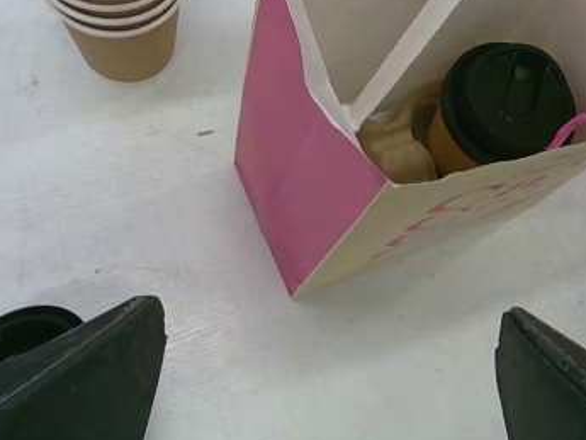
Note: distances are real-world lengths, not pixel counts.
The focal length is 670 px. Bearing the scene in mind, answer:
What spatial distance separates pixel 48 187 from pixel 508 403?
40.4cm

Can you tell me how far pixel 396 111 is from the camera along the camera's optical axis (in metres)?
0.484

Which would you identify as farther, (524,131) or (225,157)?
(225,157)

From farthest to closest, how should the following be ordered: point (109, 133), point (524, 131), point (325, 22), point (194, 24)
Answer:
1. point (194, 24)
2. point (109, 133)
3. point (524, 131)
4. point (325, 22)

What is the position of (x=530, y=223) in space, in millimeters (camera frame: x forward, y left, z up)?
(505, -185, -3)

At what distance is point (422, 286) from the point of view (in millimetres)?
480

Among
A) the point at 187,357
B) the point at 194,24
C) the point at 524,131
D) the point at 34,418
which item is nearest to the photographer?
the point at 34,418

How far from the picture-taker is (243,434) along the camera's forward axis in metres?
0.438

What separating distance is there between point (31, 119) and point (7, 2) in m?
0.096

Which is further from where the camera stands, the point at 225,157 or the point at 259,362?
the point at 225,157

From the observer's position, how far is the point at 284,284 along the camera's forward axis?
469mm

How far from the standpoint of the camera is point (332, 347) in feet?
1.512

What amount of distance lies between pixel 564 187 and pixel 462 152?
153 millimetres

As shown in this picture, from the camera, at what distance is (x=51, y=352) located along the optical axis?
11.2 cm

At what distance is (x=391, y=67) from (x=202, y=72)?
6.62 inches

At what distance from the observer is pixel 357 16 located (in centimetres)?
34.3

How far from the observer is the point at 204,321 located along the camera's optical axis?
0.456 metres

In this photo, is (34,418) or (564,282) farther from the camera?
(564,282)

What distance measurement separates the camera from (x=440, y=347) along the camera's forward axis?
0.469 metres

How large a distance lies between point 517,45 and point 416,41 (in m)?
0.078

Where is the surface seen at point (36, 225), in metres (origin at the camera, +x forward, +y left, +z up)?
(0.464, 0.172, -0.004)

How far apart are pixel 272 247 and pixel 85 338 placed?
1.118 feet

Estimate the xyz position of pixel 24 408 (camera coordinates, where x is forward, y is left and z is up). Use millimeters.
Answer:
(91, 35, -25)
